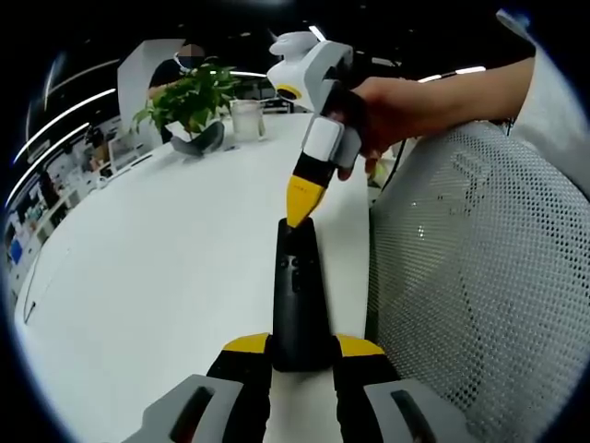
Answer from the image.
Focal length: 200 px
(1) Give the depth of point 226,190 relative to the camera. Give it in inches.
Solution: 11.7in.
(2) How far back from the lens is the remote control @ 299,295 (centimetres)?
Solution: 12.7cm.
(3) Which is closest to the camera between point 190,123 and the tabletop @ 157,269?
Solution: The tabletop @ 157,269.
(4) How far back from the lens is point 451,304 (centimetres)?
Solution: 9.2cm.
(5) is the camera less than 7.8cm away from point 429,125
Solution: No.
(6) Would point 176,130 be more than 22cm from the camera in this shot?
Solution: Yes.
